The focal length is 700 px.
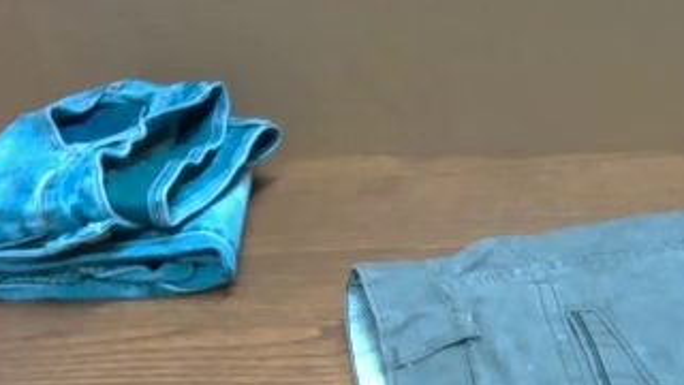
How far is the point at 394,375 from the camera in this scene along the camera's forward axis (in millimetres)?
326

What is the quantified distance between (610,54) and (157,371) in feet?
1.357

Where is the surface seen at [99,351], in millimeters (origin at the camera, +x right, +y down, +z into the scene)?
(-135, 91, 414)

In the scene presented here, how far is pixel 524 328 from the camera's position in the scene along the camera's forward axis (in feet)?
1.154

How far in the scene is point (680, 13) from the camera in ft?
1.730

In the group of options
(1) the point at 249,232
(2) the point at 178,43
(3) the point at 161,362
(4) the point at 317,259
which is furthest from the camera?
(2) the point at 178,43

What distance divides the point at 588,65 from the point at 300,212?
0.264m

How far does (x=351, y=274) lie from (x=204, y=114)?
0.595 feet

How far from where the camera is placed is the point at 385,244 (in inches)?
19.09

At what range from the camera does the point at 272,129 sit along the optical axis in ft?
1.805

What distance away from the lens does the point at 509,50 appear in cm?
56.4

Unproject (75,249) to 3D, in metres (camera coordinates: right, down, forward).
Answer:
(-0.160, 0.036, 0.457)

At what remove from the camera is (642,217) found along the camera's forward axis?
0.444 m

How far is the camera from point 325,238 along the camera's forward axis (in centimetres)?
50.4

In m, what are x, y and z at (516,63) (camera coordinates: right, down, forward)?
(0.144, -0.107, 0.567)

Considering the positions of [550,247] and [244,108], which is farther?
[244,108]

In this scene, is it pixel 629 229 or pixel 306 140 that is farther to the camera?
pixel 306 140

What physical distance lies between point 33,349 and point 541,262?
0.299 metres

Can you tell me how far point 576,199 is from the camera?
0.515 m

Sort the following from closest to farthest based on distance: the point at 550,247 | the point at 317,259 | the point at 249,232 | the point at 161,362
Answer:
1. the point at 161,362
2. the point at 550,247
3. the point at 317,259
4. the point at 249,232

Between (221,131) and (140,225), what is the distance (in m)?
0.121

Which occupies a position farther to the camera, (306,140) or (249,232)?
(306,140)

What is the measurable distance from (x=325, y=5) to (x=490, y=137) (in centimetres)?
17.5
